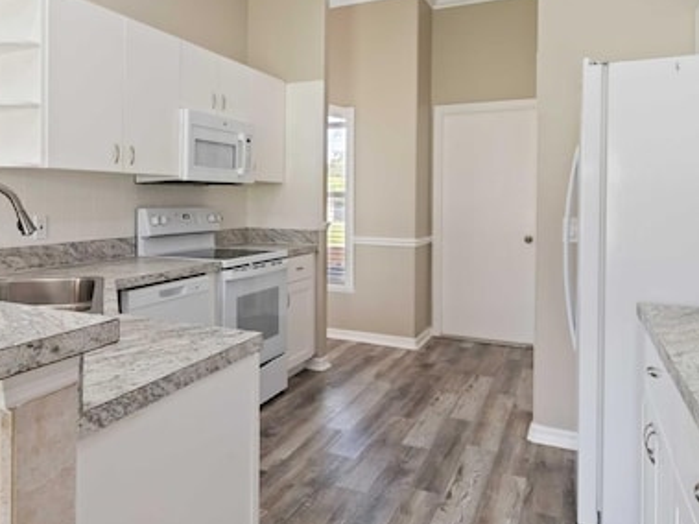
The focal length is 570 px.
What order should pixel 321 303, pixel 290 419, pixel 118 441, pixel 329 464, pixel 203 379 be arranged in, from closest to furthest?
pixel 118 441
pixel 203 379
pixel 329 464
pixel 290 419
pixel 321 303

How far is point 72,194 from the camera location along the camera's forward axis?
8.93 ft

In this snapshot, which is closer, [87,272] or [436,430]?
[87,272]

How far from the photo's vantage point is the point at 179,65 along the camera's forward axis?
3014mm

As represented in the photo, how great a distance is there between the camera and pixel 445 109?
17.0 ft

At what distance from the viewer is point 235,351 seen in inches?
44.9

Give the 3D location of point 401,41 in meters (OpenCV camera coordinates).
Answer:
(0.42, -1.85, 4.80)

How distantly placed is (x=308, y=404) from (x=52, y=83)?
2312 millimetres

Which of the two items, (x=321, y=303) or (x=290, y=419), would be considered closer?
(x=290, y=419)

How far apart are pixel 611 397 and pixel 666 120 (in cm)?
95

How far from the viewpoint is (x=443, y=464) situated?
2888 mm

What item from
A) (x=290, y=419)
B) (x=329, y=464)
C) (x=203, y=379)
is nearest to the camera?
(x=203, y=379)

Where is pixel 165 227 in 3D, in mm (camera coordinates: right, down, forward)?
(-1104, -203, 3296)

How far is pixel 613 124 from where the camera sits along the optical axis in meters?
2.09

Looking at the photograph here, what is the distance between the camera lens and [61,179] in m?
2.64

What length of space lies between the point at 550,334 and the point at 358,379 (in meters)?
1.43

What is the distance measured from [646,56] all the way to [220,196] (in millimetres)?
2566

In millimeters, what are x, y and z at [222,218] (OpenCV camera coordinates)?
(-891, -303, 3888)

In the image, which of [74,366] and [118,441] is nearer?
[74,366]

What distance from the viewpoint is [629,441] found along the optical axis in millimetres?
2157

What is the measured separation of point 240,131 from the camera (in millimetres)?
3485

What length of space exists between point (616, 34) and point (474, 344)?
9.52ft

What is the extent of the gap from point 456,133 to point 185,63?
280 cm
